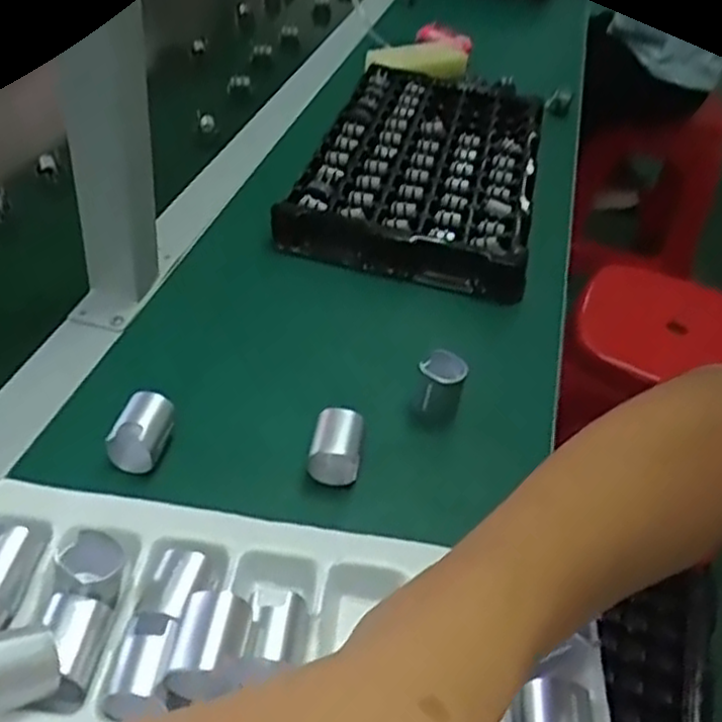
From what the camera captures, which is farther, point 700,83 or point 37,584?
point 700,83

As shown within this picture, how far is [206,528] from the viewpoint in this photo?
15.51 inches

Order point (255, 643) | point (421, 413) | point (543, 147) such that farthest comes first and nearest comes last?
1. point (543, 147)
2. point (421, 413)
3. point (255, 643)

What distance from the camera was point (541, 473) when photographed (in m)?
0.284

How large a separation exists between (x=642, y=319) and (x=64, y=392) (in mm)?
919

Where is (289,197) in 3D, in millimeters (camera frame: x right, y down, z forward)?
(-59, -135, 637)

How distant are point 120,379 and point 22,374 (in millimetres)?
61

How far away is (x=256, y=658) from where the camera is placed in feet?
1.082

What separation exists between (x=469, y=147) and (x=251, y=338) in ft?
1.178

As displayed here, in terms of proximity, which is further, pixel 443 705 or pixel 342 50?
pixel 342 50

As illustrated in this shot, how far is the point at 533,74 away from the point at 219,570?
3.355 feet

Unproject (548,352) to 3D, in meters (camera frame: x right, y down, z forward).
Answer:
(0.141, -0.006, 0.579)

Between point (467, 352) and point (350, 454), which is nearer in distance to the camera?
point (350, 454)

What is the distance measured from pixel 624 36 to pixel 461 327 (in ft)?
5.179

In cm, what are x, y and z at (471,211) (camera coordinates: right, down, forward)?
(9.6, -12.9, 66.4)

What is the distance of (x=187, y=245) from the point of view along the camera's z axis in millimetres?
612

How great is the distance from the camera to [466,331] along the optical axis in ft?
1.893

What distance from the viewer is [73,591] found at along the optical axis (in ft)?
1.130

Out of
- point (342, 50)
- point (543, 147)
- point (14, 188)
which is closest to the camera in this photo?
point (14, 188)

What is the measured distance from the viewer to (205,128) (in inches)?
30.16

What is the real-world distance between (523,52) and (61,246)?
35.77 inches

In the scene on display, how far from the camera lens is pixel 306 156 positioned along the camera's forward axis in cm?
69.6

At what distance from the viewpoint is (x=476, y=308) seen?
60.5 cm
